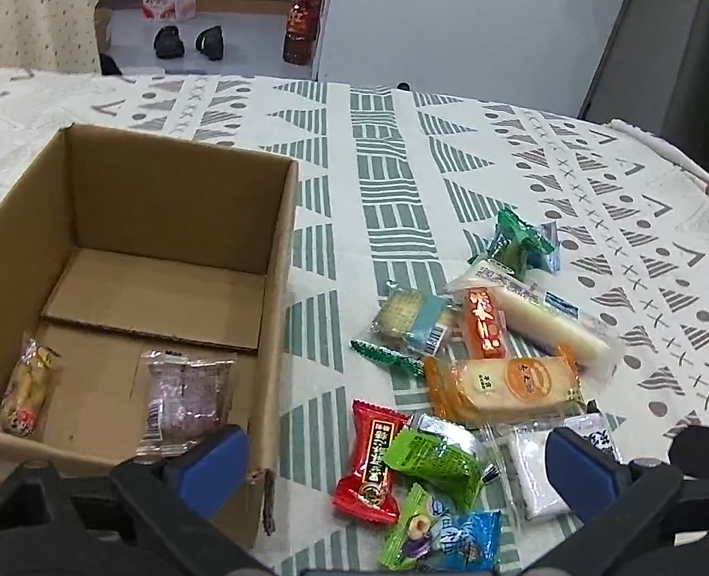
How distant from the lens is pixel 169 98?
0.57 m

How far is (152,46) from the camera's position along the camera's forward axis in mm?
1899

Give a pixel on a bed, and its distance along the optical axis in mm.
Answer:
(542,183), 516 mm

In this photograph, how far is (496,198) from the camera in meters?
0.48

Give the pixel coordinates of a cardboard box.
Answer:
(275, 293)

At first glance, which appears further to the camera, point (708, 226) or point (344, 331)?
point (708, 226)

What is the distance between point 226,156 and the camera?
0.28 m

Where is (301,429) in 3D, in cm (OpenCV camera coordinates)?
(-3.0, 7.6, 26.9)

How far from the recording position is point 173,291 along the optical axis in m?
0.31

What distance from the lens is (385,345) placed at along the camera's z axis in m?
0.32

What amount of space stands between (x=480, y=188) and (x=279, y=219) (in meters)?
0.28

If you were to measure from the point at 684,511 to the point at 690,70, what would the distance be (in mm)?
832

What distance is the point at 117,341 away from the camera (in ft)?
0.92

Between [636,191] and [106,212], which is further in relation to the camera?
[636,191]

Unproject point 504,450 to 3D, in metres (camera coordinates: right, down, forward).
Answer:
(0.080, 0.087, 0.255)

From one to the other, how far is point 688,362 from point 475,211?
0.775 feet

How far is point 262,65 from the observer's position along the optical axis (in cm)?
183.0

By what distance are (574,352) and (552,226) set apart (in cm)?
13.5

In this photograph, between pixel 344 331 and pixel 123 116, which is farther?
pixel 123 116
